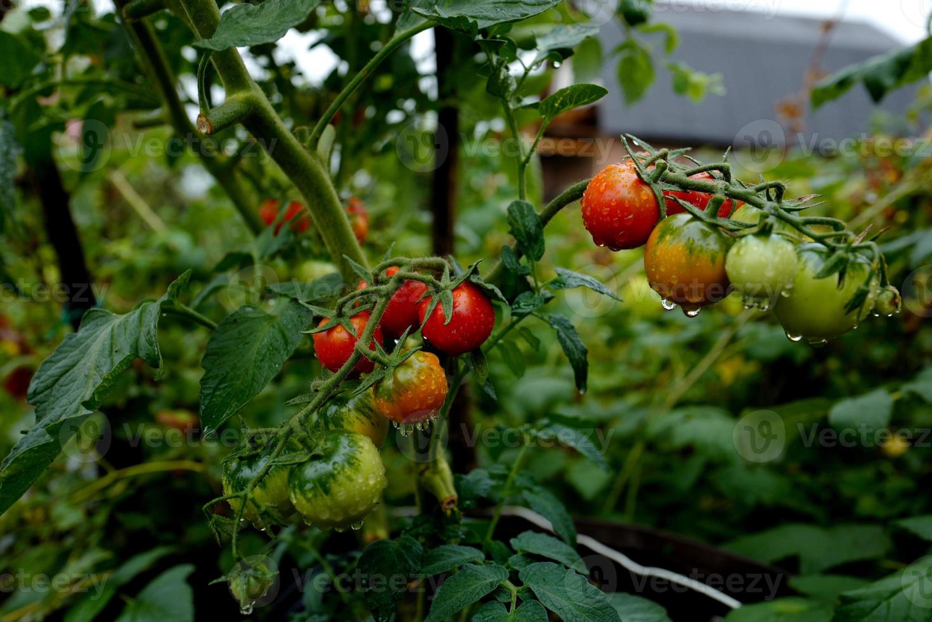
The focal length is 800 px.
(1) Report the depth value at the red tomato at [619, 208]. Measure in cm.
Solution: 44.3 cm
(2) Distance of the green tomato at [823, 297] from camera < 20 cm?
Solution: No
(3) How far would I have to move to get from the tomato cluster at [731, 254] to the green tomato at [823, 297] in a straight line, in cm?
Solution: 4.8 cm
(4) From where this photo was taken, how far away is the tomato cluster at [731, 254], in cm?
Solution: 40.3 cm
(5) Give me the depth of the orange ripening tomato at [687, 262]. Measure in cm.
Solution: 41.6 cm
(6) Camera distance of the point at [773, 271], in cm?
Solution: 38.8 cm
(7) Not the pixel distance, the real one: how far is the red tomato at [619, 208] from the orange ripening tomato at [687, 262], in cm?
Solution: 5.2 cm
